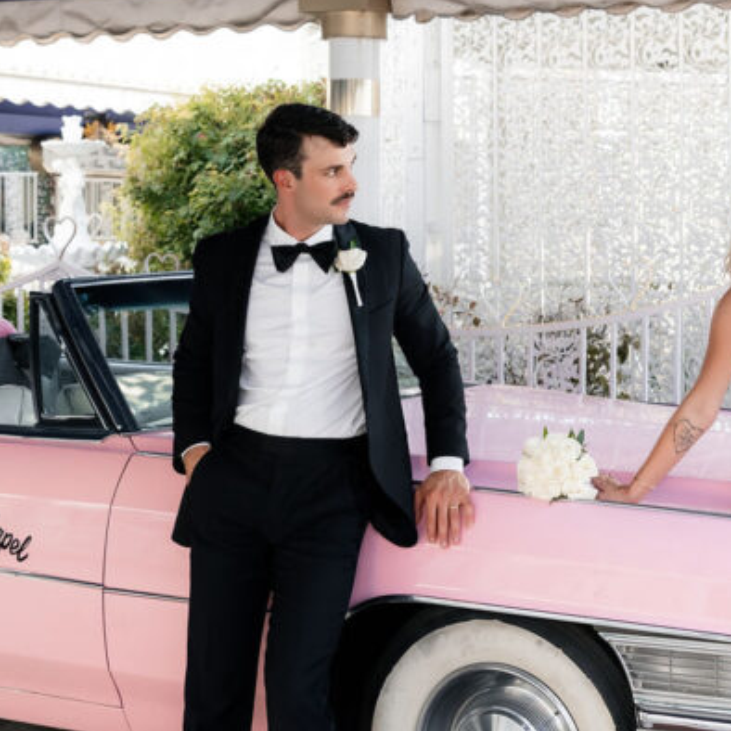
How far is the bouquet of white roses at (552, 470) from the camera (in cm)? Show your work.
Opposite edges: (516, 466), (597, 467)
True size ≈ 18.6 cm
Apparent size = sqrt((597 - 516)^2 + (467 - 466)^2) = 81 px
Focal length ≈ 1500 px
Depth = focal length * true size / apparent size = 1500 * 18.6 / 81 = 344.4 cm
